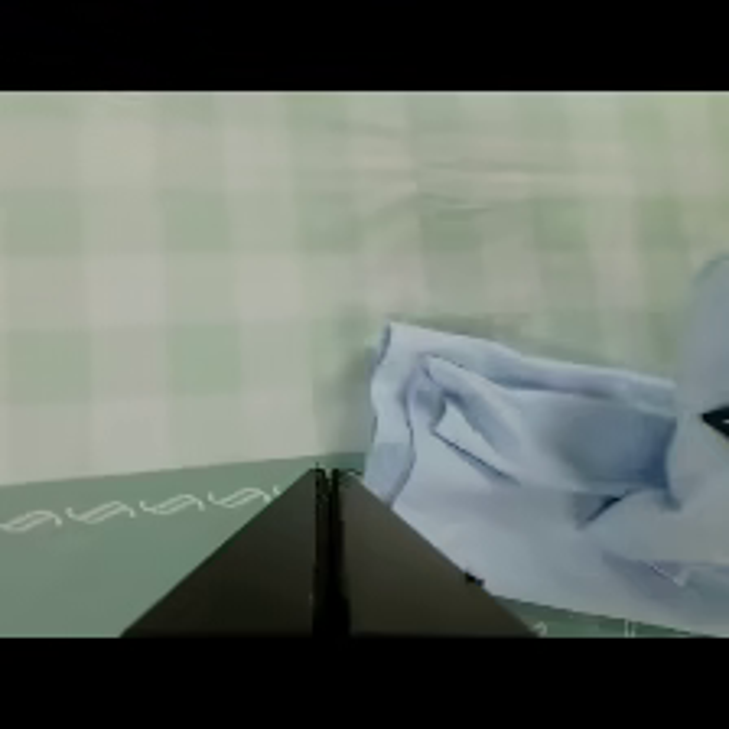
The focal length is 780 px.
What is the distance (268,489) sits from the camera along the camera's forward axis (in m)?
0.412

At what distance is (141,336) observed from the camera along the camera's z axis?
0.409 metres

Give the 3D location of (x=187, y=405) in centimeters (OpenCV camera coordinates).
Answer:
(-8.0, 1.5, 40.9)

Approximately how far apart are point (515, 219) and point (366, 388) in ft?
0.500

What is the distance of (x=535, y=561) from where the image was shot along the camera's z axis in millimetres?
450

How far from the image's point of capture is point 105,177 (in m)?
0.420

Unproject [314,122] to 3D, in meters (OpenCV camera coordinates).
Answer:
(-0.015, -0.152, 0.466)

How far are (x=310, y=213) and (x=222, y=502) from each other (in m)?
0.173

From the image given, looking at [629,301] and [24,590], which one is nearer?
[24,590]

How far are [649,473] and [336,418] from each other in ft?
0.662

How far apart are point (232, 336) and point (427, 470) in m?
0.132

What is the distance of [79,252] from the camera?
0.408 meters

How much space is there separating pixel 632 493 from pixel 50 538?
0.329 metres

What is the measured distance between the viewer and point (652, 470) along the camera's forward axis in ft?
1.582

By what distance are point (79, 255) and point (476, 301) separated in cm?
22.8

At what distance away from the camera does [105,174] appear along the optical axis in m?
0.420

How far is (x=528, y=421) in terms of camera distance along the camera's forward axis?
0.465 metres

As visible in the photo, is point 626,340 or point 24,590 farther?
point 626,340

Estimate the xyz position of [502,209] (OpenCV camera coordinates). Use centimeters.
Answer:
(10.2, -10.5, 49.1)

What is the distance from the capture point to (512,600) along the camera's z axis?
44.0cm
